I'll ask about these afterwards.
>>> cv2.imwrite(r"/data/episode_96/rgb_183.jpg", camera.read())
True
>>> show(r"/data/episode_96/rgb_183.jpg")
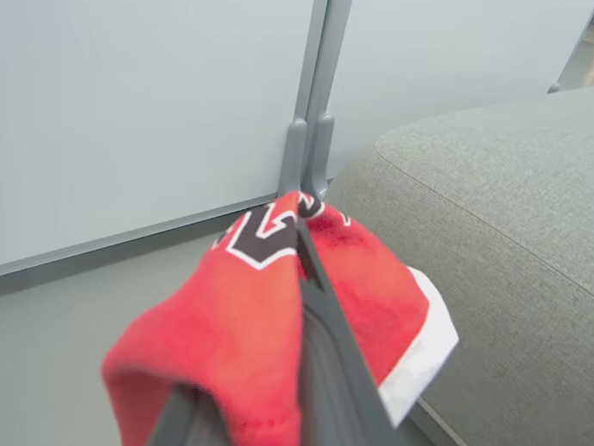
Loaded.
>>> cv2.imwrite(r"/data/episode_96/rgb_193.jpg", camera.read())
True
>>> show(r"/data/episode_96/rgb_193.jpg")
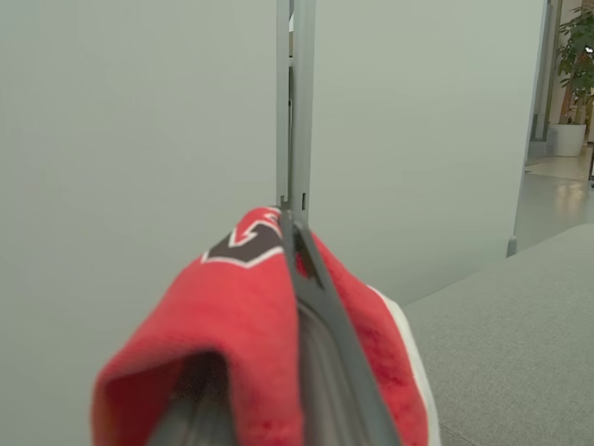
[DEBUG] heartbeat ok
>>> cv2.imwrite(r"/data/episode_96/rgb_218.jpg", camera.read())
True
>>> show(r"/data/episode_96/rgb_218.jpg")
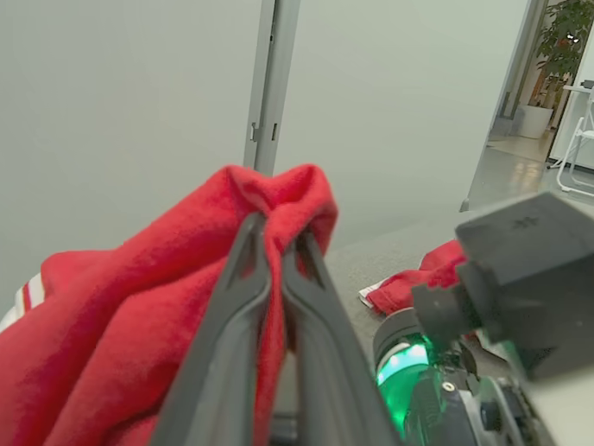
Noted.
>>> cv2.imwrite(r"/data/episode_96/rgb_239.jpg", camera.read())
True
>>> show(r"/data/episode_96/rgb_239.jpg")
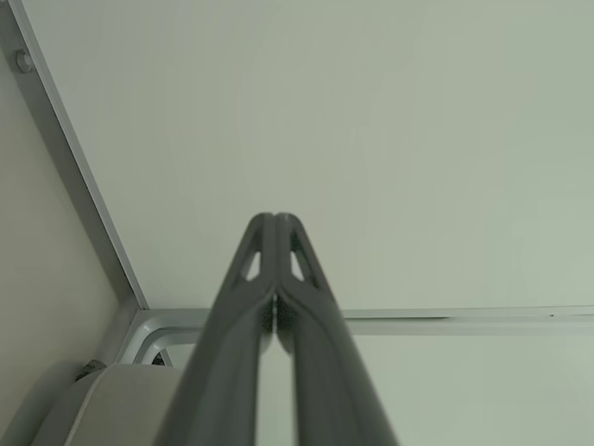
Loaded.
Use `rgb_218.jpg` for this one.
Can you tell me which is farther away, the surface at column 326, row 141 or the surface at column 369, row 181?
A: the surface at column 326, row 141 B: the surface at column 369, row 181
B: the surface at column 369, row 181
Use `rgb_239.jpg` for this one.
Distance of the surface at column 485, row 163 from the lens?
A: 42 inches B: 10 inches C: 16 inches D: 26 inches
D: 26 inches
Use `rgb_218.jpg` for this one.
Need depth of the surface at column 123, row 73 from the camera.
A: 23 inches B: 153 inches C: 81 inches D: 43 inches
A: 23 inches
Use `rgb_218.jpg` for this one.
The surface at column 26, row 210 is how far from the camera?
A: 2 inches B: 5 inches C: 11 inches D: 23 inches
D: 23 inches
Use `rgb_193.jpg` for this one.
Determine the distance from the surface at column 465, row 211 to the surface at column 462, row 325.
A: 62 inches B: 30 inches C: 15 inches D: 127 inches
B: 30 inches
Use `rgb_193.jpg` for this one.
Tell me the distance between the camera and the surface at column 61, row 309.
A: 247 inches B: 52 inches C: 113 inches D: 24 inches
D: 24 inches
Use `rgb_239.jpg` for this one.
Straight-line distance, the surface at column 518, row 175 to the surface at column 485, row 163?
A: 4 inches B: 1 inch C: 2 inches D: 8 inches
C: 2 inches
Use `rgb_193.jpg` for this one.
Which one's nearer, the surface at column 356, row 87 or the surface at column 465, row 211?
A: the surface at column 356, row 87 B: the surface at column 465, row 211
A: the surface at column 356, row 87
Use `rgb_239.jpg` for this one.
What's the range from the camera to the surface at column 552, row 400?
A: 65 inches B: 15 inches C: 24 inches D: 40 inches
D: 40 inches
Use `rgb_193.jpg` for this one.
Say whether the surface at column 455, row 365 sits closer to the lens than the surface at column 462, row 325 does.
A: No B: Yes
B: Yes
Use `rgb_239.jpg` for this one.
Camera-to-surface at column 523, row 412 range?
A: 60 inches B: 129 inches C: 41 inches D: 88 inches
C: 41 inches
